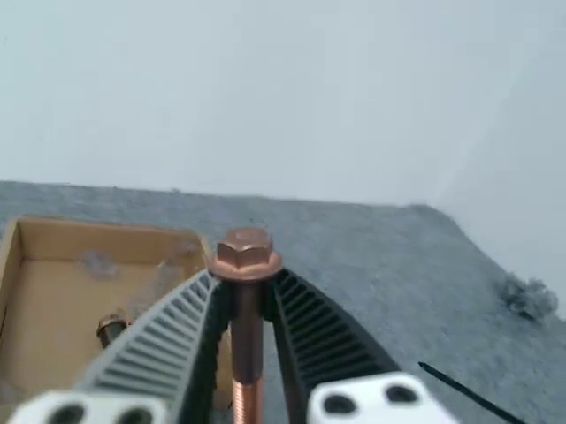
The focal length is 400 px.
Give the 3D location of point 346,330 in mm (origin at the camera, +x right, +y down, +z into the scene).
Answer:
(16, 27, 91)

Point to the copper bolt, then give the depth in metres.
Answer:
(245, 266), 0.108 metres

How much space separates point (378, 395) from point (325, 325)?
25 mm

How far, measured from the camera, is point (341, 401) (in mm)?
71

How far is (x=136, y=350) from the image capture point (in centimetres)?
8.3

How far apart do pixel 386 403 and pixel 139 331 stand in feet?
0.174

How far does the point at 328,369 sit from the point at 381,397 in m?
0.015

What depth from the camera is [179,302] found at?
10.1 centimetres

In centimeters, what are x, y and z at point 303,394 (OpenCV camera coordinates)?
(0.5, 3.5, 7.6)

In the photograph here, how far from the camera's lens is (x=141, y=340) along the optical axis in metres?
0.086

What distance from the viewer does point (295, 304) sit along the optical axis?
0.332 feet

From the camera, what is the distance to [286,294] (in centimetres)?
10.5

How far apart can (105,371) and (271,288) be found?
1.81 inches

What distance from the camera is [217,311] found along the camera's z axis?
0.337 feet

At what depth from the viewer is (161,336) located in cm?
8.8
